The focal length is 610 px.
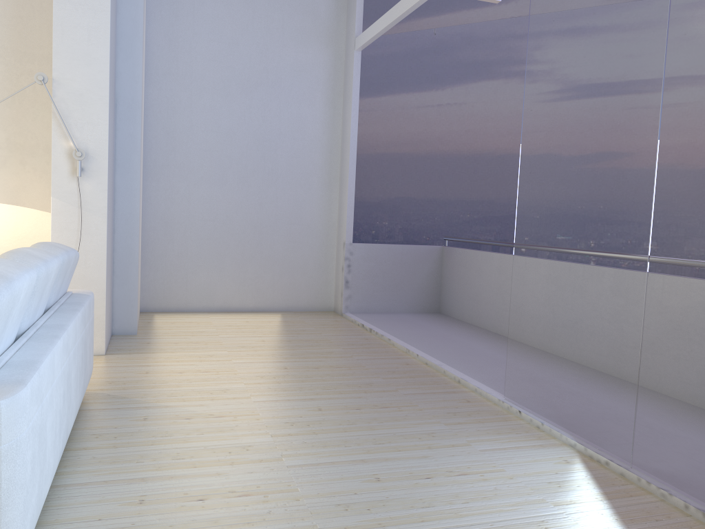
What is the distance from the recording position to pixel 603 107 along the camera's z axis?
2.80 m

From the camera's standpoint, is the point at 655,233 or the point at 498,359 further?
the point at 498,359

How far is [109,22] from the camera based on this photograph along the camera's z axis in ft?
13.5

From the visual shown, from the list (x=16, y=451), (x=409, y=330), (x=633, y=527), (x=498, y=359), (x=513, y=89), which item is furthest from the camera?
(x=513, y=89)

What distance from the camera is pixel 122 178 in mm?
4887

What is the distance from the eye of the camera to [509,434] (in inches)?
120

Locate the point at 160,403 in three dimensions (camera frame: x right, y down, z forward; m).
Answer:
(-1.03, 0.75, 3.27)

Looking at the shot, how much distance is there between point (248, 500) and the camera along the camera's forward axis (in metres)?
2.22

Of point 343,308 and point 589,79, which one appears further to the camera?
point 343,308

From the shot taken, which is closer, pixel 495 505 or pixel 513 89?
pixel 495 505

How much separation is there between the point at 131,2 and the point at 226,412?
344 centimetres

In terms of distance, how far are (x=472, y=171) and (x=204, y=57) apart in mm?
4535

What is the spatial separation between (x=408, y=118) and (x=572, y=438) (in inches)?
294

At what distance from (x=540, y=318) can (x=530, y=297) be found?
0.14m

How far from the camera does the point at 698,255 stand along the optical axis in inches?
90.3

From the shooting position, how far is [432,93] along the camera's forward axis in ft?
31.0

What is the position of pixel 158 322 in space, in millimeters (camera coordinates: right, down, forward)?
(-1777, 533, 5599)

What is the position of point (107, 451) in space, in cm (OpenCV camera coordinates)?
(-104, 80, 260)

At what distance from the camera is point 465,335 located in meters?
5.47

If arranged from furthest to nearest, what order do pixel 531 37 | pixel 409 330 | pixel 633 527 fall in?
pixel 409 330, pixel 531 37, pixel 633 527

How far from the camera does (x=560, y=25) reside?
10.2 feet

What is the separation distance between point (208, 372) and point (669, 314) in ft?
8.89

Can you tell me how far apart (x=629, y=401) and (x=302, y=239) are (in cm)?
442
